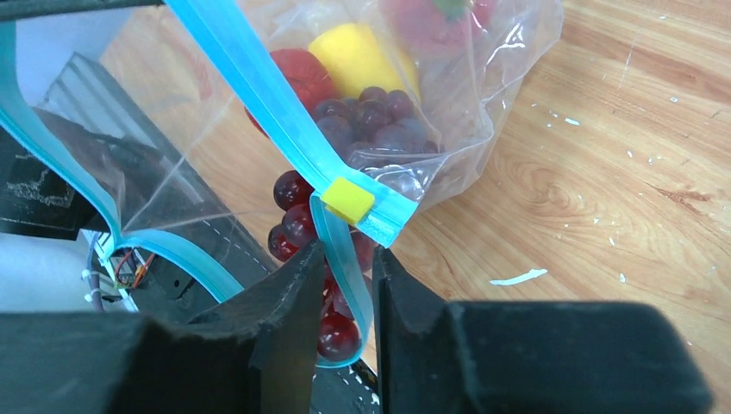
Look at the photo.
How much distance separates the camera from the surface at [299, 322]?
The depth is 99 millimetres.

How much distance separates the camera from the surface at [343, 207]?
The depth is 109 millimetres.

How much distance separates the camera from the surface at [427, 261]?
The depth is 252 millimetres.

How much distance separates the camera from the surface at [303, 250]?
The depth is 131 millimetres.

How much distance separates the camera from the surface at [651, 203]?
The depth is 209 millimetres.

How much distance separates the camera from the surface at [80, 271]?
The depth is 392 millimetres.

